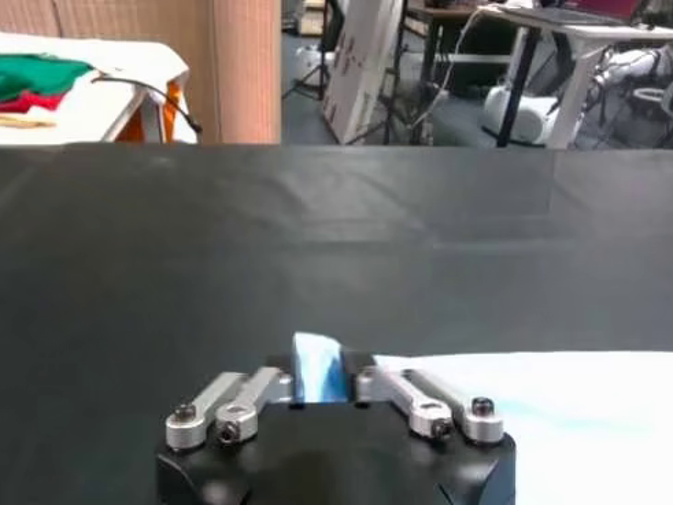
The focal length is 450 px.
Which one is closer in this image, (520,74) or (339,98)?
(520,74)

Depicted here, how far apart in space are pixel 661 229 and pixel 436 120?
9.748ft

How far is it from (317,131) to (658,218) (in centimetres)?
263.9

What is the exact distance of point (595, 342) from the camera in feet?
0.92

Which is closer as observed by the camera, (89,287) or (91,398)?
(91,398)

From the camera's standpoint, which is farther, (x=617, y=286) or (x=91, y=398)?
(x=617, y=286)

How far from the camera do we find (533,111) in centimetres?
268.7

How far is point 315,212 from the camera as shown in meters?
0.38

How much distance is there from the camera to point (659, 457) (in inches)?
8.45

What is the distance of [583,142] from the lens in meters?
3.03

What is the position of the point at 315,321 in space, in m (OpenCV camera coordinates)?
(-0.013, 0.042, 0.275)

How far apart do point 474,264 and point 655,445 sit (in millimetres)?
151

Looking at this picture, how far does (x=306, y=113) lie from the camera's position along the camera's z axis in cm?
317.2

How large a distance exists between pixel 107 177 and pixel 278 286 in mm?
223

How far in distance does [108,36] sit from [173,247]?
144.3cm

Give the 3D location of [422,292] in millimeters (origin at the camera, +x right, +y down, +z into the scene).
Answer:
(57, 27, 306)

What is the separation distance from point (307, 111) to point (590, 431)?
3.19 meters

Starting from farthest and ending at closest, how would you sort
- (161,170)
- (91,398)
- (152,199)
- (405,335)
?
(161,170) > (152,199) > (405,335) > (91,398)

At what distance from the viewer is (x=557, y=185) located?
0.46 m

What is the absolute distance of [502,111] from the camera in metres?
2.91

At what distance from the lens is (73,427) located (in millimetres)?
201

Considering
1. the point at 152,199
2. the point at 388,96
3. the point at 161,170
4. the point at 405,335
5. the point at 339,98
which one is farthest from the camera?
the point at 339,98

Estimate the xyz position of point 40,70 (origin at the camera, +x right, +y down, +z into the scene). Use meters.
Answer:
(-0.395, -0.242, 0.567)
